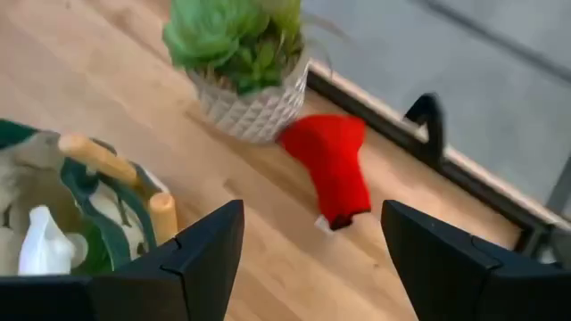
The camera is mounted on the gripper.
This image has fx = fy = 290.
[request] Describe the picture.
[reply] A gripper's two dark jaws point at a red object on a light wooden surface, with a potted succulent behind it and a patterned bag holding wooden-handled items to the left.
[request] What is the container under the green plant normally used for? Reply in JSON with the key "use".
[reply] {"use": "holding a plant and its soil"}
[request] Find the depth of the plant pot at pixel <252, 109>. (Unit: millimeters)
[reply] Estimated at 290 mm.
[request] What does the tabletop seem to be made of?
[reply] Light-coloured wood
